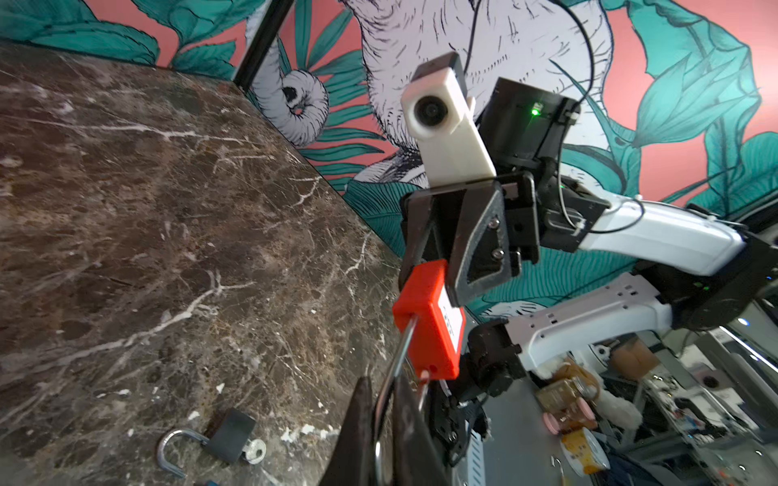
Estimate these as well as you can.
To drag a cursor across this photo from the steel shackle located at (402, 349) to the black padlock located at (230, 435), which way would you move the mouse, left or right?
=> Left.
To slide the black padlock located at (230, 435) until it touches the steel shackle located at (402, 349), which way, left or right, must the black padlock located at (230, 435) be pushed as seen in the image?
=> Right.
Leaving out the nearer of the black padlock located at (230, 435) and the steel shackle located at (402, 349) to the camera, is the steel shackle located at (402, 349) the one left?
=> No.
